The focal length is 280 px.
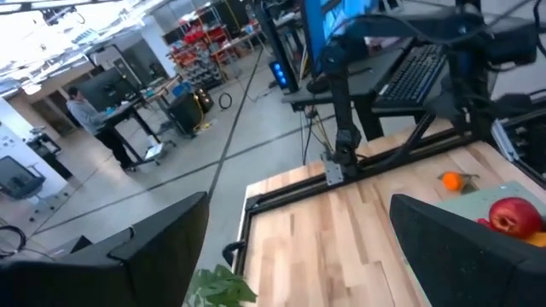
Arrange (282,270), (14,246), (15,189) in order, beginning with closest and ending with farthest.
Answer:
(282,270)
(14,246)
(15,189)

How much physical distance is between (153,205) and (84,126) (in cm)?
156.5

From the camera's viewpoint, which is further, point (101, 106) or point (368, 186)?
point (101, 106)

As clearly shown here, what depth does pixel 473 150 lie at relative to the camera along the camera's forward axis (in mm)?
736

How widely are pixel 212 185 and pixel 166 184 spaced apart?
908 mm

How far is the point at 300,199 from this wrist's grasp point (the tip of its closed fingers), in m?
0.794

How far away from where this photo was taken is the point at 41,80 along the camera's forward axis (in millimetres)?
4789

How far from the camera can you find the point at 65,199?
4945 millimetres

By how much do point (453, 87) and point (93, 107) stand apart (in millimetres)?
4252

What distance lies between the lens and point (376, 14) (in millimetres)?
561

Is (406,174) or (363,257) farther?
(406,174)

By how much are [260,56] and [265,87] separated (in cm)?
130.5

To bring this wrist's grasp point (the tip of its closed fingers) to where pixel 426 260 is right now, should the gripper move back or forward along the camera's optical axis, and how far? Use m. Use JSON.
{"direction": "back", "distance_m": 0.024}

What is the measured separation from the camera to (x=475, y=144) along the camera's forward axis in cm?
74.7

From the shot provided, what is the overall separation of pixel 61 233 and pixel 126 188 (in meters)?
1.020

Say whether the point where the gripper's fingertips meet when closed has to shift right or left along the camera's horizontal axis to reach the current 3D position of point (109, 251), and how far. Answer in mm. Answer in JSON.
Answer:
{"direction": "left", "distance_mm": 48}

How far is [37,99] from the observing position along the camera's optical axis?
4.885 metres

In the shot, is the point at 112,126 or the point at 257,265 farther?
the point at 112,126

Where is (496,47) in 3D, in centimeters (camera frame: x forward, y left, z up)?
(50.0, -40.6, 19.9)

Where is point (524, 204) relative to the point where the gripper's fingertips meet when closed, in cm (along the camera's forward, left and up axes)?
(20.2, -27.3, -3.6)

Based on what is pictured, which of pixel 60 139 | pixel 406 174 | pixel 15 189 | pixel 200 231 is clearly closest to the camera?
pixel 200 231

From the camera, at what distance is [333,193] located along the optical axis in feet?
2.780

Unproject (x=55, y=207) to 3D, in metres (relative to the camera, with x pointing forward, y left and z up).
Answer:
(4.872, 3.930, -0.921)

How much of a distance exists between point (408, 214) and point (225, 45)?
590.7 centimetres

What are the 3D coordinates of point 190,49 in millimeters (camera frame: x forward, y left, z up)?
(5307, 1633, 2065)

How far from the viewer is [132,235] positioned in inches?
2.73

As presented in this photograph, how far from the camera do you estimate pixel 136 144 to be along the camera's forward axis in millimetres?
4760
